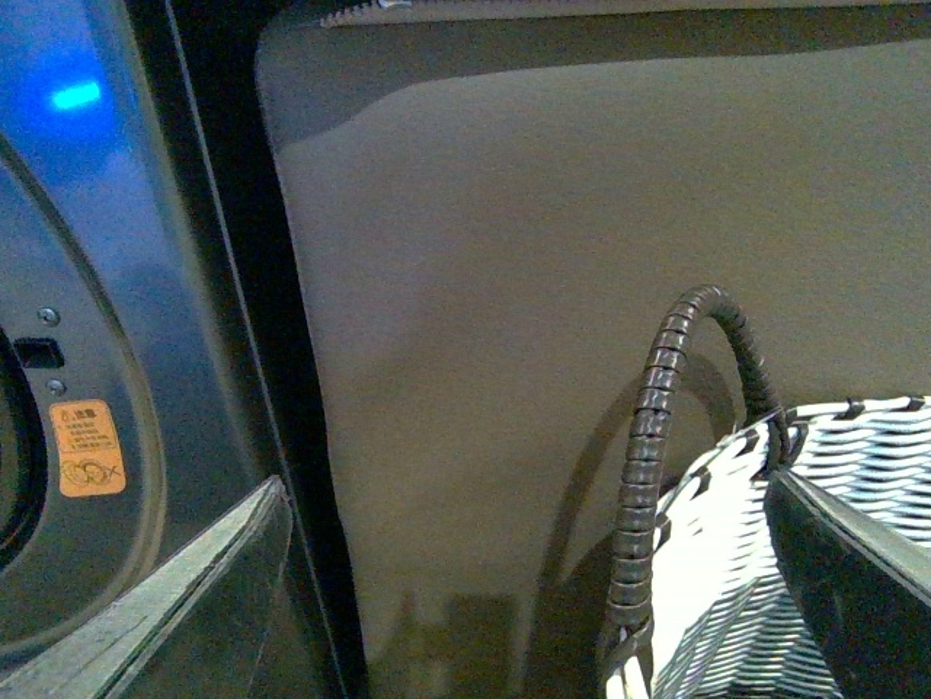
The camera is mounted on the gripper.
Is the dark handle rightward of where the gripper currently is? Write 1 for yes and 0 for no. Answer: 1
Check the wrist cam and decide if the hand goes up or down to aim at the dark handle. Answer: Down.
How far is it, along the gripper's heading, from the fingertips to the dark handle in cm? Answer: 3.5 cm.
